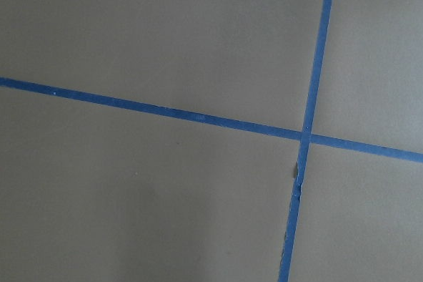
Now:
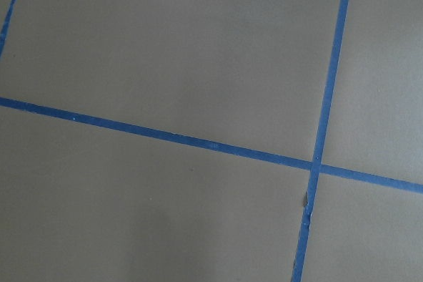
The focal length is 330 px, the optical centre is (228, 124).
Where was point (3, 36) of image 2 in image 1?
out of view
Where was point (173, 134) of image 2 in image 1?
[158, 106]
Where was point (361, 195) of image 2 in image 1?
[352, 165]
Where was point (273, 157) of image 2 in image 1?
[261, 127]
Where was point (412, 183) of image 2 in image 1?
[405, 151]
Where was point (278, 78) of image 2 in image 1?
[265, 46]
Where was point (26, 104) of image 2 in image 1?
[3, 79]
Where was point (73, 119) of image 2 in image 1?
[54, 93]
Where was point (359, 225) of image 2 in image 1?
[351, 195]
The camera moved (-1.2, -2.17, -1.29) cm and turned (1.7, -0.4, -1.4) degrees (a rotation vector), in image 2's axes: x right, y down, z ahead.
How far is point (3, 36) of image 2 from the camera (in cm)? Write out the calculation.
Match in image 1: out of view, so can't triangulate
Estimated depth: about 40.0 cm
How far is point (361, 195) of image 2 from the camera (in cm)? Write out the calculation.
Match in image 1: (352, 165)
Lens distortion: small
Corrected for the turn = (352, 165) rotated by (-1.7, 0.4, 1.4) degrees = (354, 178)
Parallax in y = 178 - 195 = -17 px
Pixels from centre = 178 - 124 = 54 px
Depth = (focal length * move down - pixels from centre * move ahead) / parallax = (330 * (-2.17) - 54 * (-1.29)) / (-17) = (-716.1 - (-69.66)) / (-17) = -646.44 / (-17) = 38.0 cm
